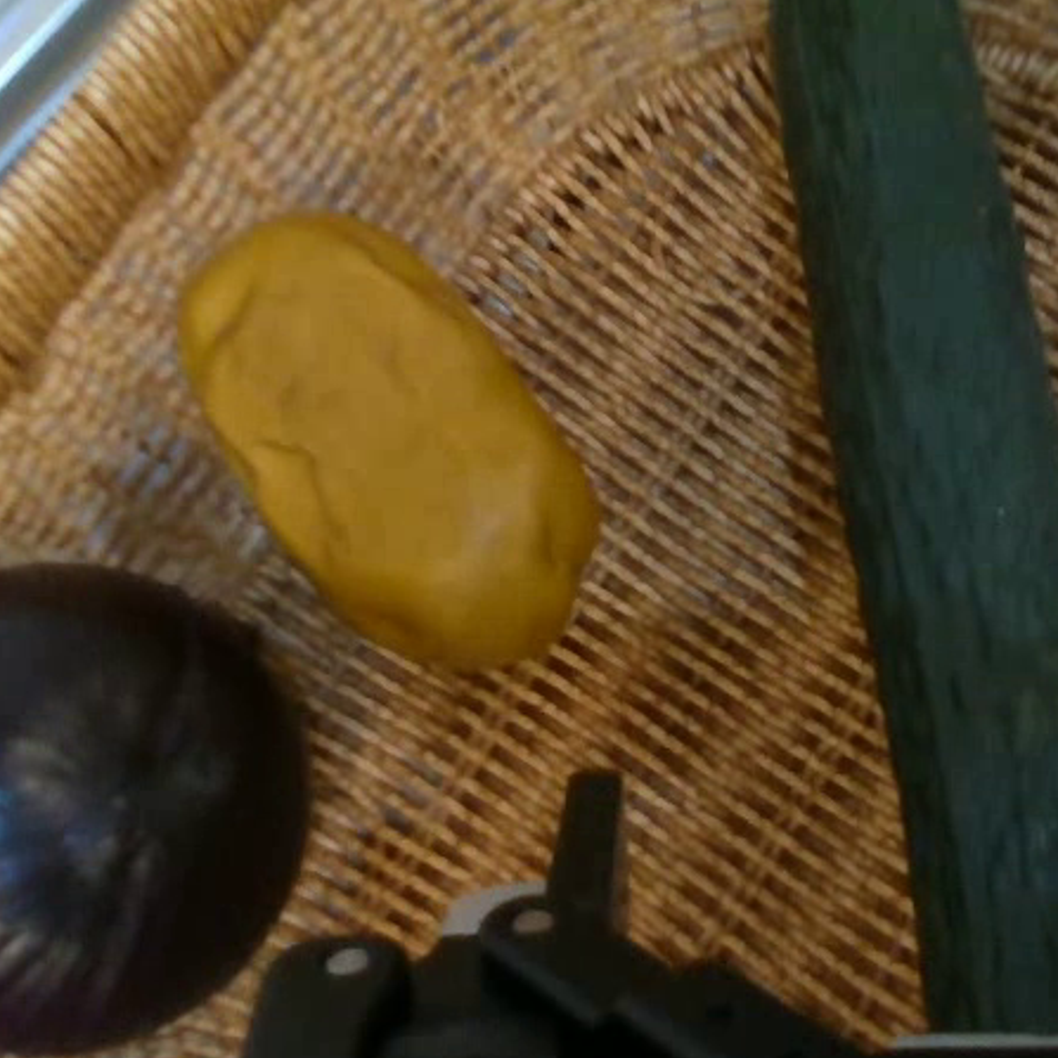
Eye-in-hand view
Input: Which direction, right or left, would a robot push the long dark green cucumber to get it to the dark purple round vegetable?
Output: left
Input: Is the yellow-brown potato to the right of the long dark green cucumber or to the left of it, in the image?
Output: left
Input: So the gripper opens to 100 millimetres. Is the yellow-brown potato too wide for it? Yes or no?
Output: No.
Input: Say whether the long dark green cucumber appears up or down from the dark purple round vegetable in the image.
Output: up
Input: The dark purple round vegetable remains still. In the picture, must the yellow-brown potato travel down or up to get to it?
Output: down
